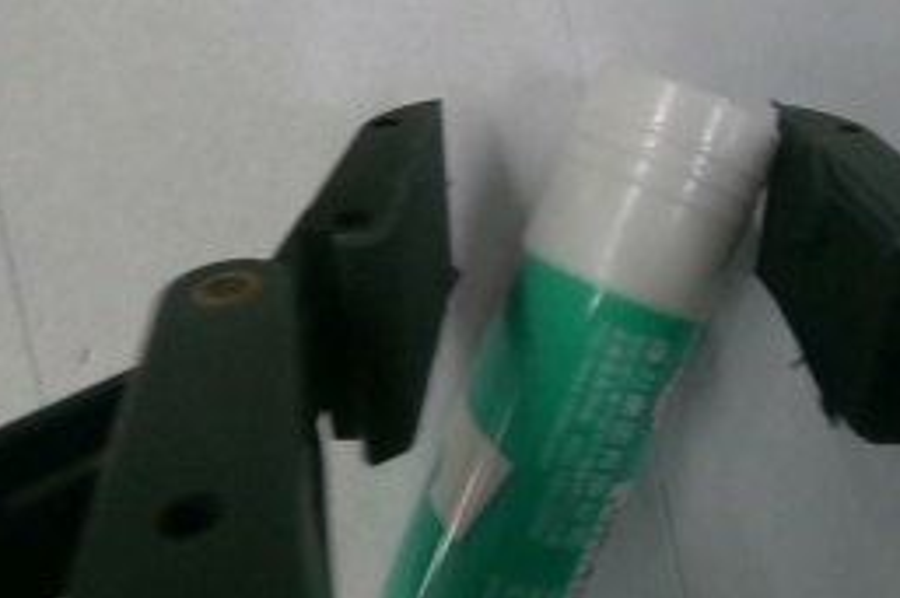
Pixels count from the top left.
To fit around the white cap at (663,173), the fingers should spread 2.3 cm.
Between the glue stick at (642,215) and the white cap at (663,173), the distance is 0.6 cm.
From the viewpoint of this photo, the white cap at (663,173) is 8.9 cm away.
